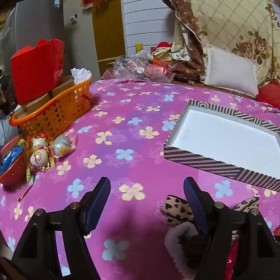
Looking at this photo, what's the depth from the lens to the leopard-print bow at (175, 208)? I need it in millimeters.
Close to 147 mm.
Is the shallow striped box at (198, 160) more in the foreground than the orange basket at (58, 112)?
yes
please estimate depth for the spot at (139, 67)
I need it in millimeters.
Somewhere near 816 mm.
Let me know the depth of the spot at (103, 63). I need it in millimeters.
1165 mm or so.
